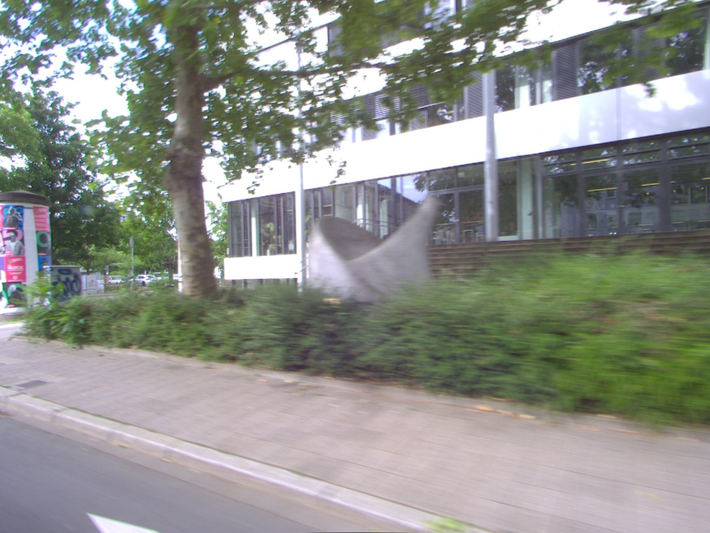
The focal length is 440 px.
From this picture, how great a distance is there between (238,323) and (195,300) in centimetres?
162

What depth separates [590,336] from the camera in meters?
3.95

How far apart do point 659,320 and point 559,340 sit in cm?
81

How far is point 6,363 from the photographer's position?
24.2ft

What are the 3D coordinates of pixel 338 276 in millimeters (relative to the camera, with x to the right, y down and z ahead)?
(-224, 136, 5915)

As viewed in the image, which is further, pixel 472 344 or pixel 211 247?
pixel 211 247

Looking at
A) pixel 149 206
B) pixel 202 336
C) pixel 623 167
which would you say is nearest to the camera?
pixel 202 336

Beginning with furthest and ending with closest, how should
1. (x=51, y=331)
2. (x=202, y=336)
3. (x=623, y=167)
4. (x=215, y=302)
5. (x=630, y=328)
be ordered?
(x=623, y=167), (x=51, y=331), (x=215, y=302), (x=202, y=336), (x=630, y=328)

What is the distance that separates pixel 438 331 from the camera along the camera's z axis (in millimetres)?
4402

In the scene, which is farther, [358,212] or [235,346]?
[358,212]

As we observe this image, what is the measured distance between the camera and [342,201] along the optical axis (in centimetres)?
2199

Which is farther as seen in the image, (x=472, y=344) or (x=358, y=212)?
(x=358, y=212)

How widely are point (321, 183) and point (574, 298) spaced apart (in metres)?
18.0

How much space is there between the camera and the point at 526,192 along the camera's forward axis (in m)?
17.2

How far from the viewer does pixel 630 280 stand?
4.23 metres

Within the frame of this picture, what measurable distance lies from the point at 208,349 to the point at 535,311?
4.72 meters

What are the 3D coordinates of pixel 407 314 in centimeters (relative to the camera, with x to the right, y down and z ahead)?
(57, 51, 477)

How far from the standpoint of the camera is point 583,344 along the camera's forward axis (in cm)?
402

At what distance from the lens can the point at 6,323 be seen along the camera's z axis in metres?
13.6

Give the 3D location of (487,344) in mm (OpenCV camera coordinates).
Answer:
(1302, 738, 4263)

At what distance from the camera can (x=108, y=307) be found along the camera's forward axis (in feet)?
28.7

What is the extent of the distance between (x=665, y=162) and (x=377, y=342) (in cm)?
1414

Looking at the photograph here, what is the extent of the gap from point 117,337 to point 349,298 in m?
5.05
